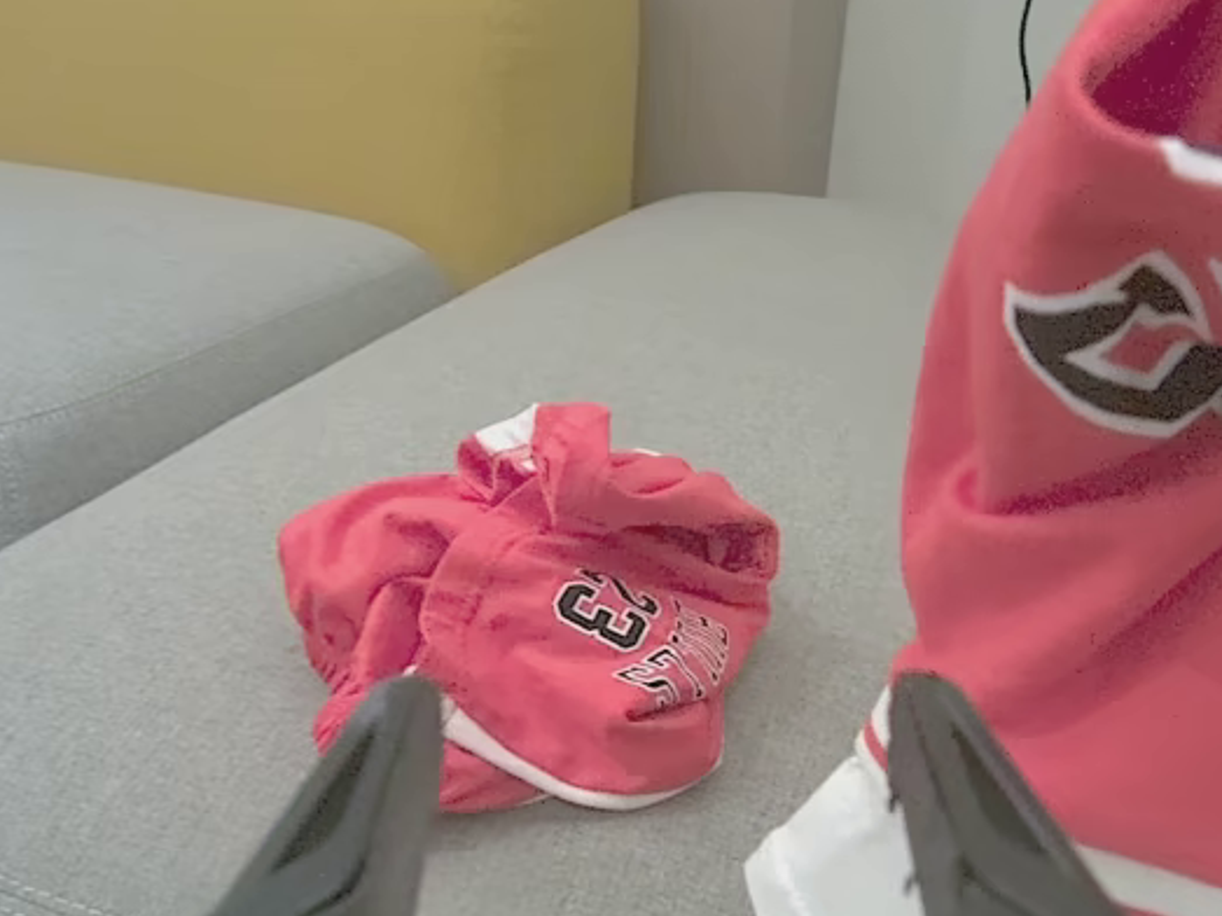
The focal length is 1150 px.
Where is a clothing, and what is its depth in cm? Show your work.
Pixel: (550, 576)
Edge pixels: (290, 607), (769, 607)
Size in the image = 769 - 290 = 479 px
True size ≈ 17.5 cm
Distance = focal length × true size / size in the image = 1150 × 17.5 / 479 = 42.0 cm
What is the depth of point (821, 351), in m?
0.793
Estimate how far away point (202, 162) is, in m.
1.208
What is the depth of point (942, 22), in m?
1.328
